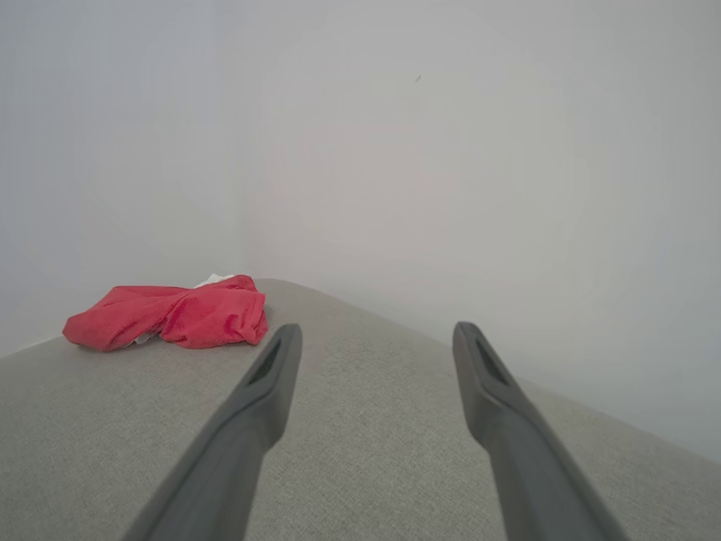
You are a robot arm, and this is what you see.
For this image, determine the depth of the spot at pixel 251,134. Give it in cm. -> 85.9
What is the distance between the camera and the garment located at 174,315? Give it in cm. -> 45.8
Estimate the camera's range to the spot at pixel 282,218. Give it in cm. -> 86.4
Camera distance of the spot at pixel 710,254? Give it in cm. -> 39.7
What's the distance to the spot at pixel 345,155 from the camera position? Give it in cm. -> 68.7
